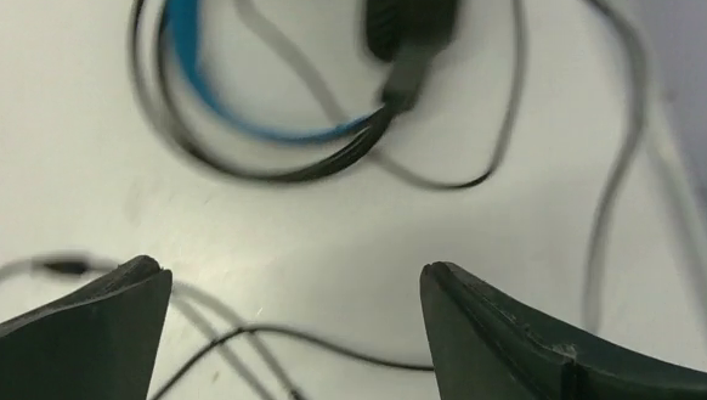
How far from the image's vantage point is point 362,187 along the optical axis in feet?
1.155

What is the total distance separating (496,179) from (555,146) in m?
0.046

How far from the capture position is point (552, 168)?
0.363 metres

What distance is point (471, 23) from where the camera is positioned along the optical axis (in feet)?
1.212

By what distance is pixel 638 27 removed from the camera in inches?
15.29

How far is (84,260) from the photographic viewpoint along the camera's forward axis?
1.091 ft

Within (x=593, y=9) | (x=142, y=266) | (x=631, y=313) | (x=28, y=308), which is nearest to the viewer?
(x=142, y=266)

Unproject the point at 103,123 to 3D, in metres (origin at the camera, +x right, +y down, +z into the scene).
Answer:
(-0.169, -0.052, 0.343)

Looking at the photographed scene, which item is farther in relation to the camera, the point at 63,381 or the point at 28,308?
the point at 28,308

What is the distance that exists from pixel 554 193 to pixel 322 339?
18.0cm

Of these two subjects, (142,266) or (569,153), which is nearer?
(142,266)

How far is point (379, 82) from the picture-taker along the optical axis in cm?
36.0

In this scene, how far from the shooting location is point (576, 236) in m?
0.359

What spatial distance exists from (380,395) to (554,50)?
258mm

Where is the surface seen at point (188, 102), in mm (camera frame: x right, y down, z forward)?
(-112, -66, 349)

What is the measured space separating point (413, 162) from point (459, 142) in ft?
0.110

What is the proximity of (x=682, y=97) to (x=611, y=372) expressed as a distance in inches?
15.24

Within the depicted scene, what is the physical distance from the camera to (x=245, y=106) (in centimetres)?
35.2

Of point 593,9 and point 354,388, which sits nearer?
point 354,388

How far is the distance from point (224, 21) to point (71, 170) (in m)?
0.146

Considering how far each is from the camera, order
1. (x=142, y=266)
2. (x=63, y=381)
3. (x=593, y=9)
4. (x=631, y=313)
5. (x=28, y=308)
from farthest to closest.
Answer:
(x=593, y=9) > (x=631, y=313) > (x=28, y=308) > (x=142, y=266) > (x=63, y=381)

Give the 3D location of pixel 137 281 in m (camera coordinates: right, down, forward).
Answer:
(-0.054, 0.020, 0.126)

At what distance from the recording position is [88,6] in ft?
1.150
